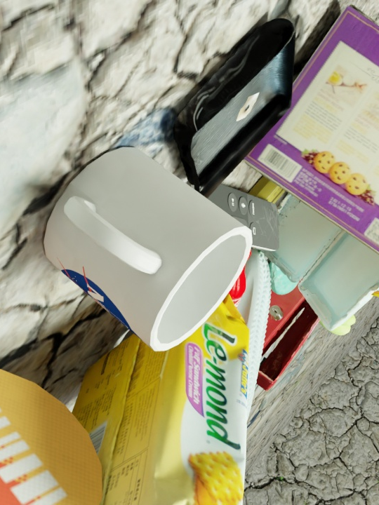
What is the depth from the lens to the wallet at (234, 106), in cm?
45.4
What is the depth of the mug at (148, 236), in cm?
38.1
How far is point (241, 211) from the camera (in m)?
0.547
